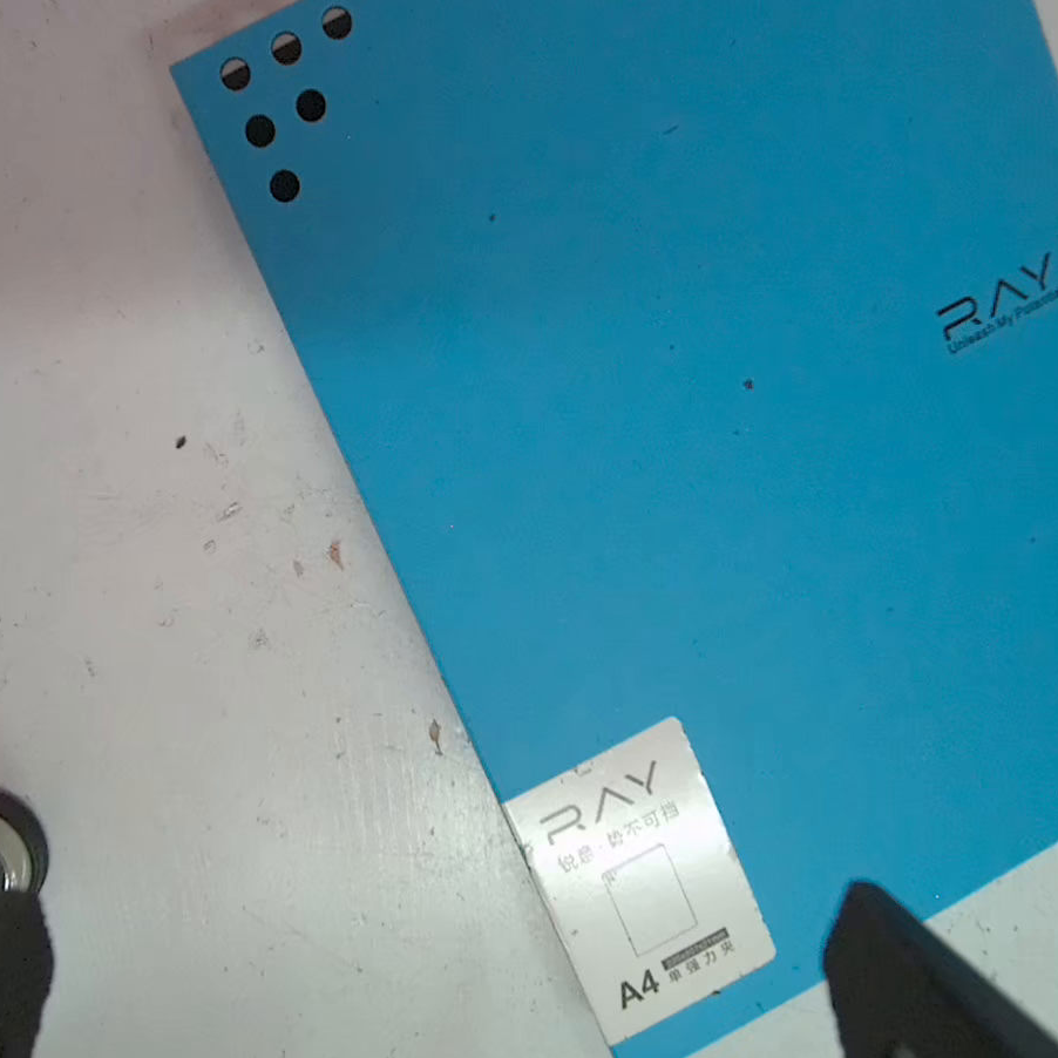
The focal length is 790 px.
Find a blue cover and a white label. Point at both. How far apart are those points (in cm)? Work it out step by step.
Blue cover: at (686, 255), depth ≈ 22.8 cm
White label: at (631, 855), depth ≈ 23.9 cm
Difference in the image plane ≈ 16.8 cm
Depth difference = 23.9 - 22.8 = 1.1 cm
Distance = √(difference in the image plane² + depth difference²) = √(16.8² + 1.1²) = 16.8 cm
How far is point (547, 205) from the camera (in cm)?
22.4
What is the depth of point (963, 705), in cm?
24.6
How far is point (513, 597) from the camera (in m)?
0.231
